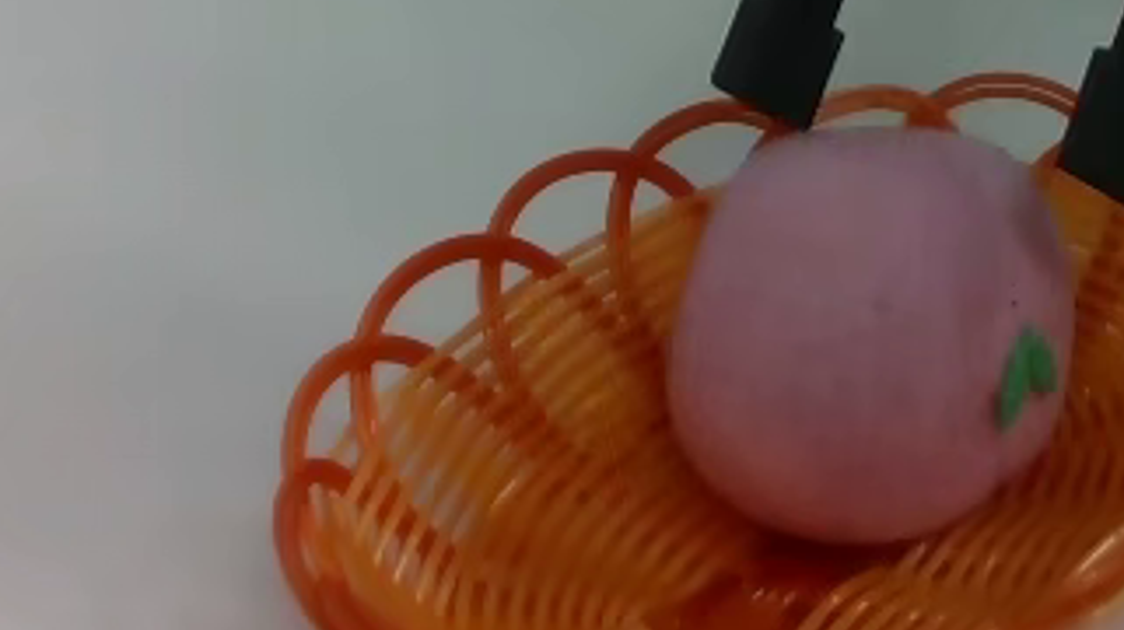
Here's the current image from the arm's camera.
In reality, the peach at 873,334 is 59 mm wide.
